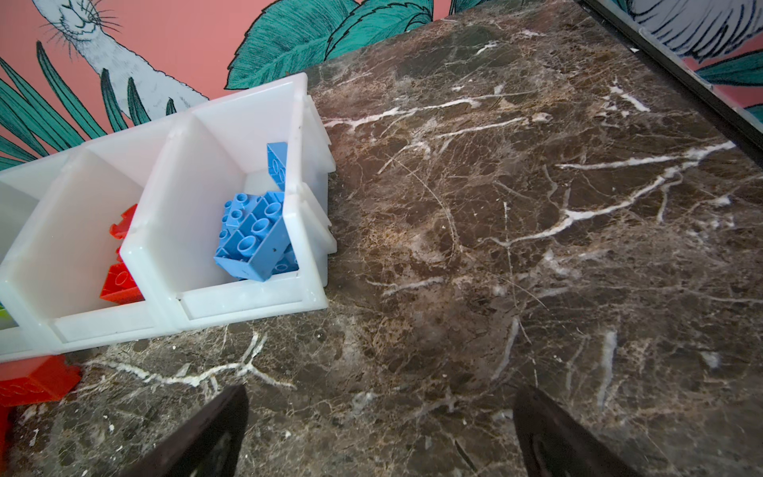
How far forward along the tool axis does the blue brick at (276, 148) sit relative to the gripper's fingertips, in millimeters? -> About 214 mm
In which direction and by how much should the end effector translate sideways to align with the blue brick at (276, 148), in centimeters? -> Left by 9.6 cm
